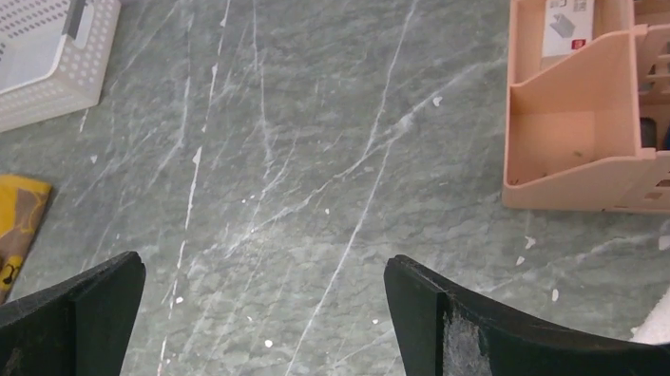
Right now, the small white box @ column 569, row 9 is 32.1 cm from the gripper tips.
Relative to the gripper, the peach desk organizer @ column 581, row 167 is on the right.
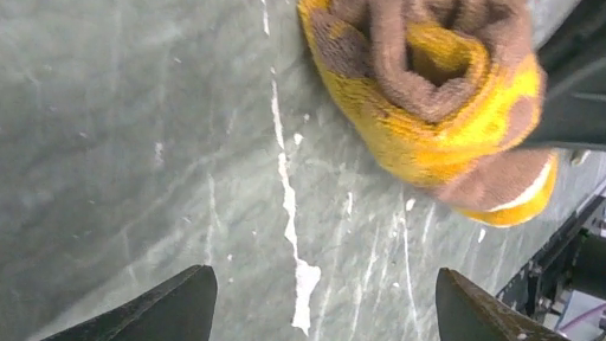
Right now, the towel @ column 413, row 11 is 9.0 cm from the gripper tips.
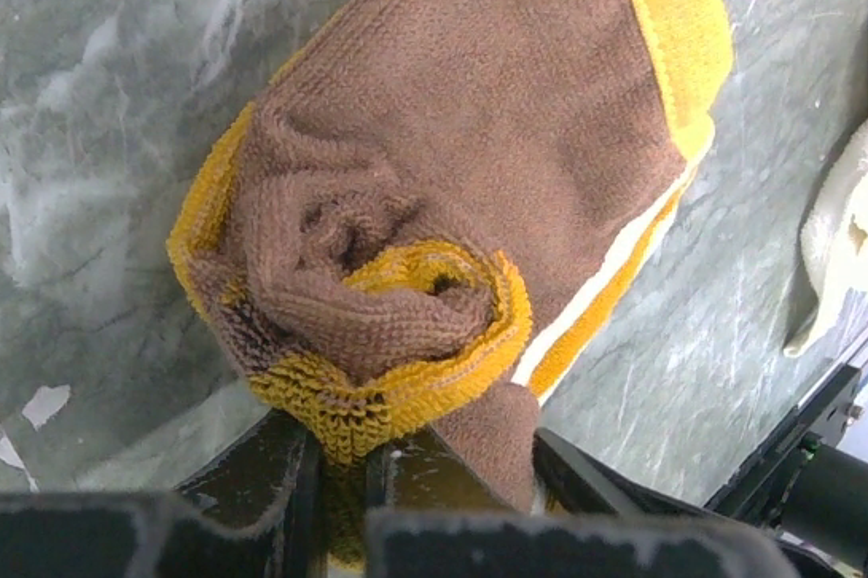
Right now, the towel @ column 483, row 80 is 6.7 cm from the gripper tips.
